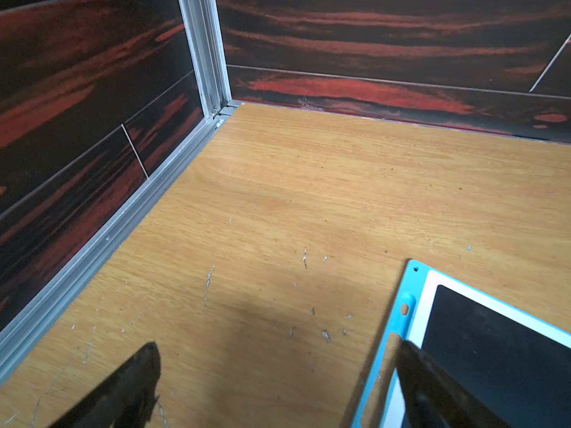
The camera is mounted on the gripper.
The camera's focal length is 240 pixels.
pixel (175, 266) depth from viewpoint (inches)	8.4
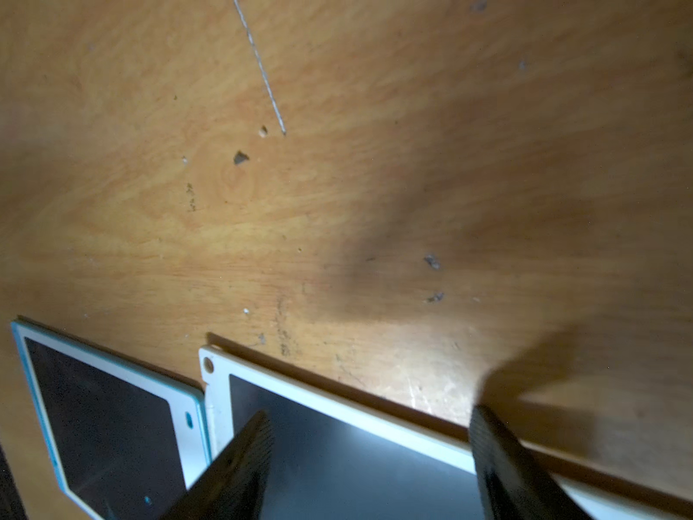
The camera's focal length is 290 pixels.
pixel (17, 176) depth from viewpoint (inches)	9.0
